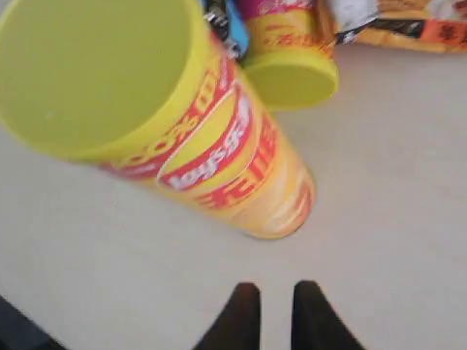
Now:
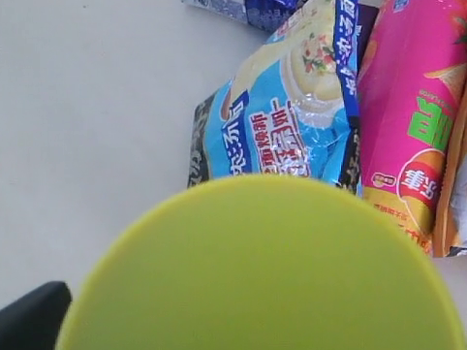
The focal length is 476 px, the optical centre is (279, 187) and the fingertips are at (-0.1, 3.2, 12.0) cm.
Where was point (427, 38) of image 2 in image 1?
out of view
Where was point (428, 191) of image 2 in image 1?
[306, 2]
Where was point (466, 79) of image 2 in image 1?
out of view
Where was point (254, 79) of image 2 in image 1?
out of view
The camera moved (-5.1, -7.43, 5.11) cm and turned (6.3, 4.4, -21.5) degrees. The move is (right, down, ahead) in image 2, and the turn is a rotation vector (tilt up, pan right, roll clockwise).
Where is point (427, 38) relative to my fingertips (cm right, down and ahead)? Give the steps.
Same point in image 1: out of view, so can't triangulate
Depth ≈ 28.7 cm
Right of the camera = (x - centre x) × depth / focal length = (427 - 279) × 28.7 / 476 = 8.9 cm
Down from the camera = (y - centre y) × depth / focal length = (38 - 187) × 28.7 / 476 = -9.0 cm
Offset = (right, down, depth) - fingertips = (8.9, -9.0, 28.7) - (-0.1, 3.2, 12.0) = (9.0, -12.2, 16.7) cm
Between the fingers? no
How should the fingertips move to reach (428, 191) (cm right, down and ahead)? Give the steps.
Same point in image 1: (306, 2)
Lens distortion: small
With the camera's turn undone = (306, 2) rotated by (-6.3, -4.4, 21.5) degrees = (324, 75)
Shift in y = 75 - 191 = -116 px
Pixels from centre = 75 - 187 = -112 px
Depth = (focal length × move down - pixels from centre × move ahead) / shift = (476 × (-7.43) - (-112) × 5.11) / (-116) = (-3536.68 - (-572.32)) / (-116) = -2964.36 / (-116) = 25.6 cm
Right of the camera = (x - centre x) × depth / focal length = (428 - 279) × 25.6 / 476 = 8.0 cm
Down from the camera = (y - centre y) × depth / focal length = (191 - 187) × 25.6 / 476 = 0.2 cm
Offset = (right, down, depth) - fingertips = (8.0, 0.2, 25.6) - (-0.1, 3.2, 12.0) = (8.1, -3.0, 13.6) cm
Between the fingers? no
